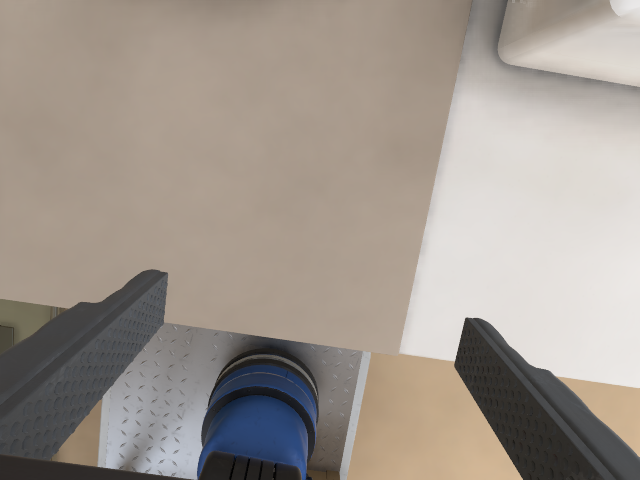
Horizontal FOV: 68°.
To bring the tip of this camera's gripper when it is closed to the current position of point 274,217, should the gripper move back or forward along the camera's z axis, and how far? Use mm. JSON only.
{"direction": "forward", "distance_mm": 101}

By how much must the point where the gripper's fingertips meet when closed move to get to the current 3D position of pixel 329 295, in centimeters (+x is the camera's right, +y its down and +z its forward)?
(0.9, 0.2, 11.3)

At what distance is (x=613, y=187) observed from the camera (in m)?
0.308

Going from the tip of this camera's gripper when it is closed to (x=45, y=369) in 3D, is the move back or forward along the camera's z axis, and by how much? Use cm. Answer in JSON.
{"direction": "back", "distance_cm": 9.2}

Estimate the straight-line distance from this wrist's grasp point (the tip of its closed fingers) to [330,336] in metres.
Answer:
0.123

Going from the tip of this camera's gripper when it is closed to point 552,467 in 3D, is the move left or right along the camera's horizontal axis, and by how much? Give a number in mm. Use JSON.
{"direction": "right", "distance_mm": 65}

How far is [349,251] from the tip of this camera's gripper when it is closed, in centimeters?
11.2

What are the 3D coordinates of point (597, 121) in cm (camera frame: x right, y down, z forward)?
(17.6, -7.5, 29.9)

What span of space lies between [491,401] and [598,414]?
1.395 m

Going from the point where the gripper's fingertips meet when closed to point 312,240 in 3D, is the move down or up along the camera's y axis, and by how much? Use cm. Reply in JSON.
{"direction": "up", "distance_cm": 3.5}

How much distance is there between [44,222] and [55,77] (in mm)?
91

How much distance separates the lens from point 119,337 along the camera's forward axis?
0.499ft

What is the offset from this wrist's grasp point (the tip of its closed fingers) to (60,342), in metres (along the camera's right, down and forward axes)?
(-0.067, -0.008, -0.079)

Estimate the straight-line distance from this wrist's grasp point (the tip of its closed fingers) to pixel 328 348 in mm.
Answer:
774

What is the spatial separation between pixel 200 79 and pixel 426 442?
50.04 inches

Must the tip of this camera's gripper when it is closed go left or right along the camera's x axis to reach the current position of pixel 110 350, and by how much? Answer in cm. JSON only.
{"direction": "left", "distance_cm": 6.3}

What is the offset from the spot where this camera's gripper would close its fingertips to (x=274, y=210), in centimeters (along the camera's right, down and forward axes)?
(-2.7, -5.4, 10.0)

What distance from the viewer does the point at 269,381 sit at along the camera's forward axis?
2.659 ft

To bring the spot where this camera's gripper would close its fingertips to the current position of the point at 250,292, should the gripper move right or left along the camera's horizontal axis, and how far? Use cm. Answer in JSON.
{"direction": "left", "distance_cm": 4.4}

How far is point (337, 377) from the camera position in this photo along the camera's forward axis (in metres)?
0.970
